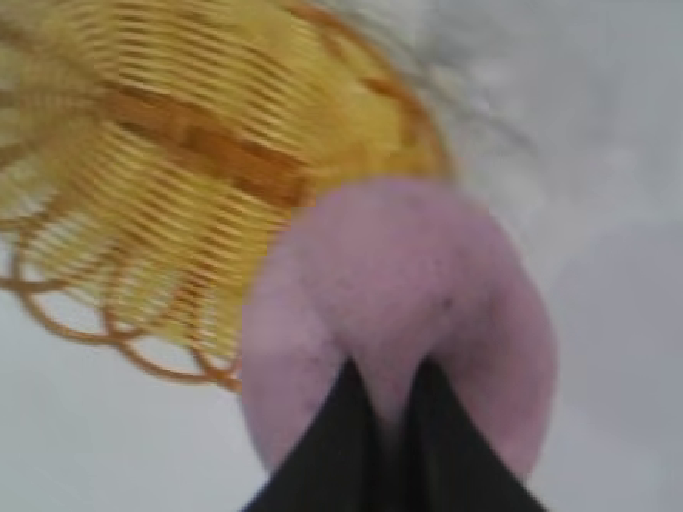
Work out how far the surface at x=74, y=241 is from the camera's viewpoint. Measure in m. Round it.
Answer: I'd estimate 0.25 m.
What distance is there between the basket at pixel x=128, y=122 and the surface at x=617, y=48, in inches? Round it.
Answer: It comes to 6 in.
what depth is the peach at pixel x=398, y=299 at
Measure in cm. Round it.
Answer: Its depth is about 12 cm.
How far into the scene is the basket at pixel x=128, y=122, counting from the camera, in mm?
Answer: Roughly 258 mm.
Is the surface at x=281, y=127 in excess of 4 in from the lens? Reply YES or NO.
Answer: YES.
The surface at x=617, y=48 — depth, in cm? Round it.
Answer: Its depth is about 22 cm.
